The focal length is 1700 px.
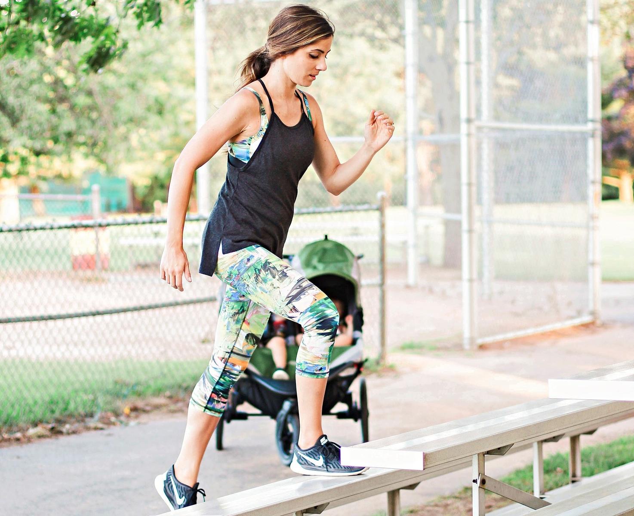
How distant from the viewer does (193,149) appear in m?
6.15

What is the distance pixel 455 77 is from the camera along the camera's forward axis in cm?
2800

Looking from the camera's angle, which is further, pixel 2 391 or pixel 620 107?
pixel 620 107

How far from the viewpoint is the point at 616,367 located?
711cm

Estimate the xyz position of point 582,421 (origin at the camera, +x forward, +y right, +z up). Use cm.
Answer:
(737, 115, -71)

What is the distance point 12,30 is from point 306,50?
17.5 feet

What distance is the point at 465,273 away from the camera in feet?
56.3

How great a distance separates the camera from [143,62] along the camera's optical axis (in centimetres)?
4491

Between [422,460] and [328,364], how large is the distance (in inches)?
31.8

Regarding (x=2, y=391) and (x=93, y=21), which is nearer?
(x=93, y=21)

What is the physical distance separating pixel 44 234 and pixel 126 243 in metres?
24.1

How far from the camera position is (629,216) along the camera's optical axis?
73.9 meters

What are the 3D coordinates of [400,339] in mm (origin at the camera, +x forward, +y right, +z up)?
(19266, 947, -918)

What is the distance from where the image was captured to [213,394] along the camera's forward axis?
6.66 m

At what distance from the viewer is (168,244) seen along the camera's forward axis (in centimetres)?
616

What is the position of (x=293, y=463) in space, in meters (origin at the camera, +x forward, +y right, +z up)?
(6.49, -0.09, -0.78)

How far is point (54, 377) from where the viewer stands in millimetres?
15383

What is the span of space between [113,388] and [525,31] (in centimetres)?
839

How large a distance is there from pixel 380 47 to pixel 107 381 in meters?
20.4

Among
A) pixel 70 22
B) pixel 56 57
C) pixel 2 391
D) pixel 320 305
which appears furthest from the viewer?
pixel 56 57

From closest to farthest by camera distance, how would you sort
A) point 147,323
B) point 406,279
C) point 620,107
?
point 147,323
point 406,279
point 620,107

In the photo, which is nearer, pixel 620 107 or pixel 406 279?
pixel 406 279

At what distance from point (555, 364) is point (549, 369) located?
1.38 ft
